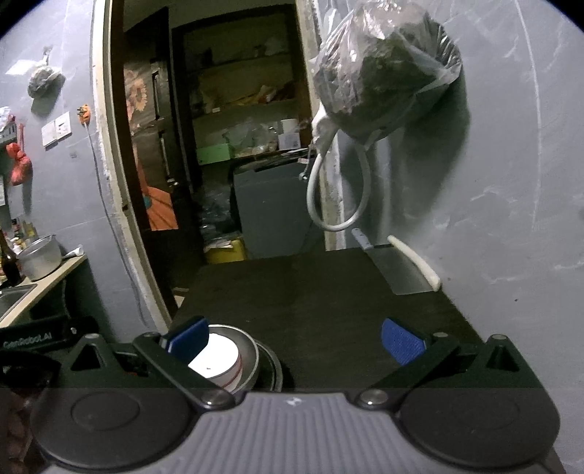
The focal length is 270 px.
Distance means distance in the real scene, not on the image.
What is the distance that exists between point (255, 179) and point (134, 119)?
102.3 cm

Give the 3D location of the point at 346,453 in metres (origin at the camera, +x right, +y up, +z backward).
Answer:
(0.009, -0.035, -0.037)

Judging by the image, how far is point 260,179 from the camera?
1151 millimetres

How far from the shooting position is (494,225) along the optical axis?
0.916 ft

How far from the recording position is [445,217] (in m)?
0.404

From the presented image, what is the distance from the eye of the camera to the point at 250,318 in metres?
0.435

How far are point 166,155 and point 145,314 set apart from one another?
99.4cm

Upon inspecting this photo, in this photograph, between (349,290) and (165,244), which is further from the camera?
(165,244)

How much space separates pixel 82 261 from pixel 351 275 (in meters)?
0.989

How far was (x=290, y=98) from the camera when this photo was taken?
1.806 m

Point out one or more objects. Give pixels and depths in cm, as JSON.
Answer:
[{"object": "white hose", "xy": [339, 193], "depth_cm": 82.7}, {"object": "steel bowl", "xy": [248, 350], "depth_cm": 28.3}, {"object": "cleaver", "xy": [397, 269], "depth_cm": 51.0}, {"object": "white bowl", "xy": [218, 356], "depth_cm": 27.0}, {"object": "plastic bag", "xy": [379, 69], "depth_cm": 28.9}]

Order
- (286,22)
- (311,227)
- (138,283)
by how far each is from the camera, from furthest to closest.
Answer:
1. (286,22)
2. (311,227)
3. (138,283)

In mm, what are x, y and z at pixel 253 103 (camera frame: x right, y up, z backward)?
(-318, 1096, -1789)

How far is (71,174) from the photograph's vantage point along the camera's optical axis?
71.4 cm

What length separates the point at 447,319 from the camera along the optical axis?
0.362m

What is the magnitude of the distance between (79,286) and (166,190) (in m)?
0.856

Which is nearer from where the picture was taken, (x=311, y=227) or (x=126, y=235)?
(x=126, y=235)

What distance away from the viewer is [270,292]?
0.497m
